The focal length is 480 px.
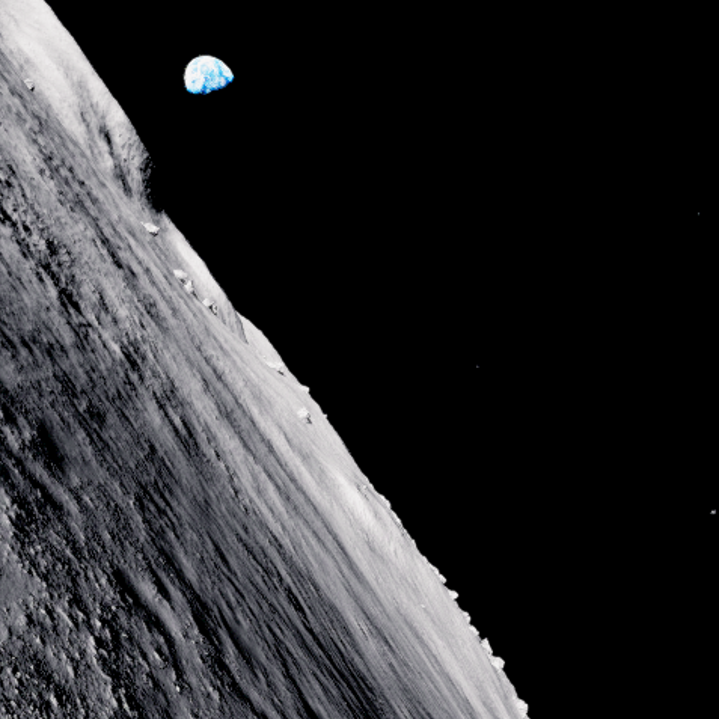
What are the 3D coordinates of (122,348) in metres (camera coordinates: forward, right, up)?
(19.88, -10.18, 0.43)

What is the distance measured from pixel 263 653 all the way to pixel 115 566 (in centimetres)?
408

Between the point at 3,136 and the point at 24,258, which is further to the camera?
the point at 3,136

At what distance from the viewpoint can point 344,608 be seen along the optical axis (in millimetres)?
26644

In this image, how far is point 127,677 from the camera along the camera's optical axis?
3.74 meters

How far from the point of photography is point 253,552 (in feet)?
50.0

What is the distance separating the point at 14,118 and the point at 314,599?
45751 millimetres

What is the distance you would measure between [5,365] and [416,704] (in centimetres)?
2922

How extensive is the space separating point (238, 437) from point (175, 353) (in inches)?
299

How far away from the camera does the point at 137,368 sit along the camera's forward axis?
19975mm

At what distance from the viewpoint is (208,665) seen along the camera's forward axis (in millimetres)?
5465

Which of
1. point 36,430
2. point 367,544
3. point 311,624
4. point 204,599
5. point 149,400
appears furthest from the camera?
point 367,544

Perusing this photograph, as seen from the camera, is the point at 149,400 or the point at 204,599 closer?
the point at 204,599

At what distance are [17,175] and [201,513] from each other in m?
23.0

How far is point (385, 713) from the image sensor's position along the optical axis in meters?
15.7

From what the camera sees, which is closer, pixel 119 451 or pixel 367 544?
pixel 119 451

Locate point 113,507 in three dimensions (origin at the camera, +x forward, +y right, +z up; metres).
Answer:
(6.56, -3.59, -2.15)

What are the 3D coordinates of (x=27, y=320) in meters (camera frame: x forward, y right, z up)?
(10.48, -7.59, 0.89)

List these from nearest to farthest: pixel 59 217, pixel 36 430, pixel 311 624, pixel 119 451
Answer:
1. pixel 36 430
2. pixel 119 451
3. pixel 311 624
4. pixel 59 217

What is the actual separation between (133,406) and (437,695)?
1561 inches

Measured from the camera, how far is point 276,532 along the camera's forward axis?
23.4 meters

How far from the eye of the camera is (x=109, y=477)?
292 inches

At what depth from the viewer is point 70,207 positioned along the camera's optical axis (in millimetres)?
34793
